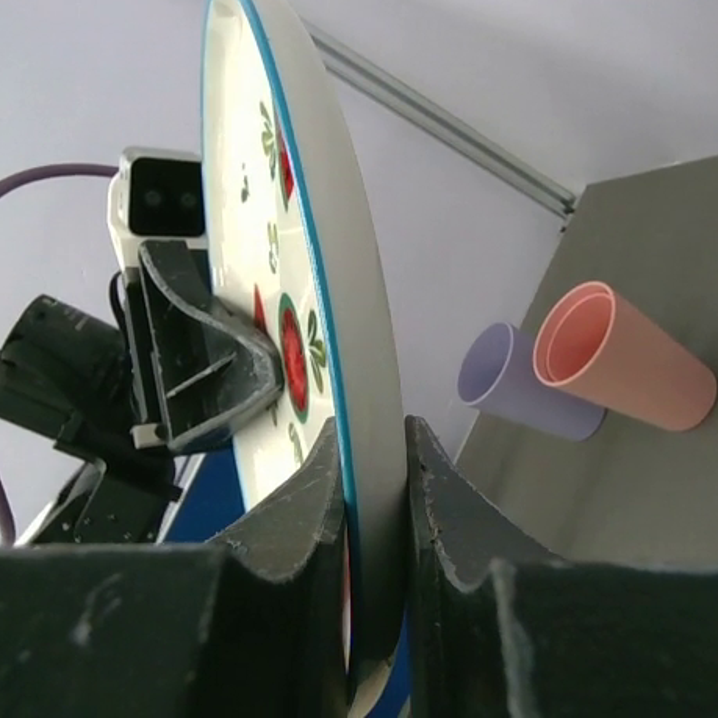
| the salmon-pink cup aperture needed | 74mm |
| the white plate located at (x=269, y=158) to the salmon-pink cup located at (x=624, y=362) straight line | 323mm |
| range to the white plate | 195mm |
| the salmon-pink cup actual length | 144mm |
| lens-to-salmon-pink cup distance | 437mm |
